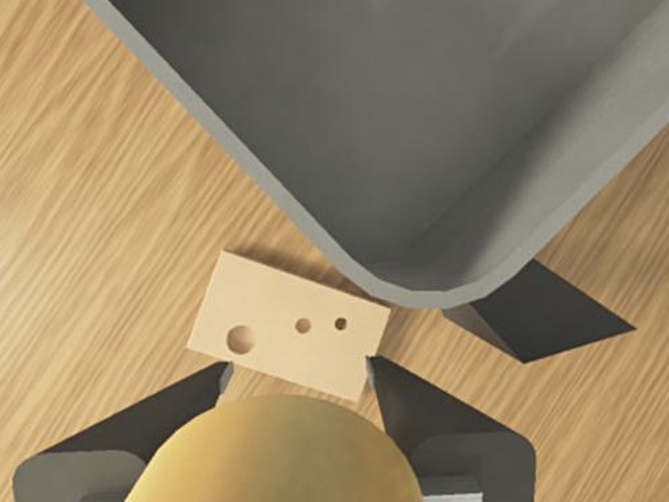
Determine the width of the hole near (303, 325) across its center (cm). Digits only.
1
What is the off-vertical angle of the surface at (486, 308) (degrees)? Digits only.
25
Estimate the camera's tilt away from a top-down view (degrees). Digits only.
5
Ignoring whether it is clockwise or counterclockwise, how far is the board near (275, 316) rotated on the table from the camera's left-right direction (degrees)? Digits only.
20
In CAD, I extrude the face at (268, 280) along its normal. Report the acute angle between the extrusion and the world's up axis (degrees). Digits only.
0
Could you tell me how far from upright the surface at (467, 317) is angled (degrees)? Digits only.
0
